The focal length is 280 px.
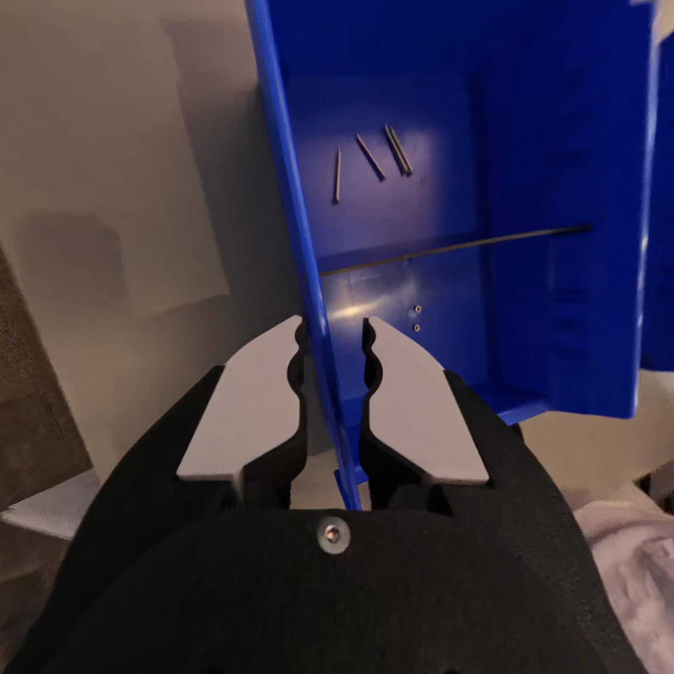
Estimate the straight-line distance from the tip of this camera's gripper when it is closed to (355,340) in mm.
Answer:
94

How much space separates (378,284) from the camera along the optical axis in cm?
23.5

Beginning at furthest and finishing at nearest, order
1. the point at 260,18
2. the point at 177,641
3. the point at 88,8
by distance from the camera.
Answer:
the point at 88,8 → the point at 260,18 → the point at 177,641

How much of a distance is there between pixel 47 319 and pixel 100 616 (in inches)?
8.04

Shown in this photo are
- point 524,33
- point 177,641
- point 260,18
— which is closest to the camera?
point 177,641

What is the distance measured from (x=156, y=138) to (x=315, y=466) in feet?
0.858

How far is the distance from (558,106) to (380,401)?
9.84 inches

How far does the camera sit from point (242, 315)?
8.18 inches

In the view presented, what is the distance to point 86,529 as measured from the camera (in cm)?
5.3

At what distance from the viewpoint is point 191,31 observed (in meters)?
0.174

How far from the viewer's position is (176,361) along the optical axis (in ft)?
0.654

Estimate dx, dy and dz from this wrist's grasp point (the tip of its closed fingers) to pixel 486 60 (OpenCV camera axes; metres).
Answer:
(0.114, -0.200, 0.069)

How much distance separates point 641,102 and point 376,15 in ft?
0.517

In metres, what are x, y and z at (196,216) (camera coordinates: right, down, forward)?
(-0.095, -0.081, 0.190)

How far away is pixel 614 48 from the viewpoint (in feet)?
0.537

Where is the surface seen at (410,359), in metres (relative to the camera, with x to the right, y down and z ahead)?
(0.026, 0.008, 0.099)

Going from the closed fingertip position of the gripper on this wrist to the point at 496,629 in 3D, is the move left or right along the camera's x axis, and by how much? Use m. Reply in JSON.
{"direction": "right", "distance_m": 0.023}

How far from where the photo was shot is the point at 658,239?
0.880 feet

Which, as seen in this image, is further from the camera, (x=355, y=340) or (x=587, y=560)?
(x=355, y=340)

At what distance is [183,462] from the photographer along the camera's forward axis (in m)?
0.065

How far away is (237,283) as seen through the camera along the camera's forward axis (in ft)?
0.668

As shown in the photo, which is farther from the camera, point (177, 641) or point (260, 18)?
point (260, 18)

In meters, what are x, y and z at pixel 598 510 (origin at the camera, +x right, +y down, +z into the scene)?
(0.390, 0.258, 0.421)

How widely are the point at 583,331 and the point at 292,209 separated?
23.0cm

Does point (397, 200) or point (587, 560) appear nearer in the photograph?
point (587, 560)

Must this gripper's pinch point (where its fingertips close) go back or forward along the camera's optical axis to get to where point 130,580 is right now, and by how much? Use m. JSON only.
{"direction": "back", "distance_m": 0.101}

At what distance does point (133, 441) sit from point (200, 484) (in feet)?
0.600
